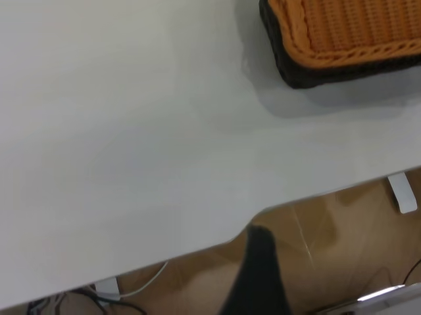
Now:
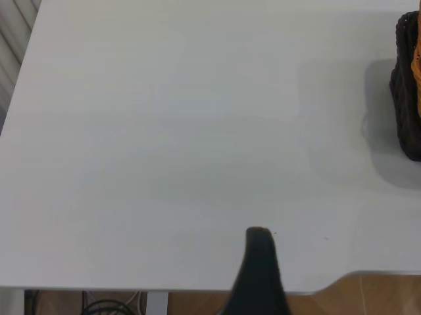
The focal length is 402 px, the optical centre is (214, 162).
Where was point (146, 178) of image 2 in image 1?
[24, 173]
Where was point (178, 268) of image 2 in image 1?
[84, 261]
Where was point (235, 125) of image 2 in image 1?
[112, 91]
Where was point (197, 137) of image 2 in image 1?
[71, 114]
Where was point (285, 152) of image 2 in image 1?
[171, 109]
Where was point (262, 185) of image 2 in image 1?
[155, 150]
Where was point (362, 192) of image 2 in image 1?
[253, 133]
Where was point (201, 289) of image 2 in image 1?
[113, 275]
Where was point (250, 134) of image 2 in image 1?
[130, 97]
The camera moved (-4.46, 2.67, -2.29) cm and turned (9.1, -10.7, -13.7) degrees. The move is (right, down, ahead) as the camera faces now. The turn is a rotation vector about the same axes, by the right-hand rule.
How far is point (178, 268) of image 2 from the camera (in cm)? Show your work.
Match in image 1: (84, 261)
Lens distortion: small
Corrected for the turn = (84, 261) rotated by (-9.1, 10.7, 13.7) degrees = (132, 300)
Disparity in x = 132 - 178 = -46 px
Pixels from centre = 132 - 214 = -82 px
Depth = (focal length * move right - pixels from centre * move ahead) / disparity = (402 * (-4.46) - (-82) * (-2.29)) / (-46) = (-1792.92 - 187.78) / (-46) = -1980.7 / (-46) = 43.1 cm
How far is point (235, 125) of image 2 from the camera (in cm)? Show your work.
Match in image 1: (112, 91)
Lens distortion: small
Corrected for the turn = (112, 91) rotated by (-9.1, 10.7, 13.7) degrees = (201, 144)
Disparity in x = 201 - 235 = -34 px
Pixels from centre = 201 - 214 = -13 px
Depth = (focal length * move right - pixels from centre * move ahead) / disparity = (402 * (-4.46) - (-13) * (-2.29)) / (-34) = (-1792.92 - 29.77) / (-34) = -1822.69 / (-34) = 53.6 cm
